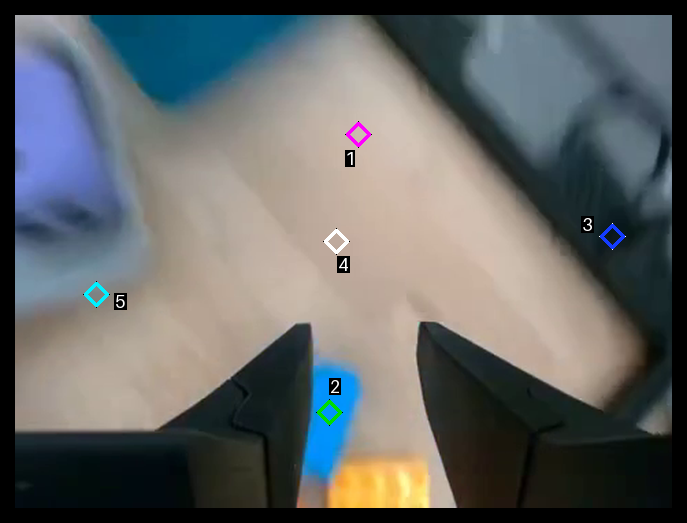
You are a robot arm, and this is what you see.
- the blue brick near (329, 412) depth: 26.4 cm
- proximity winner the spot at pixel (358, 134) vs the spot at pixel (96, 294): the spot at pixel (96, 294)
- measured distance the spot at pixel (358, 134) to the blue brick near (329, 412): 20.1 cm
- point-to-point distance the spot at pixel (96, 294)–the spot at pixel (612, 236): 37.1 cm
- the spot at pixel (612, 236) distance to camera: 34.3 cm
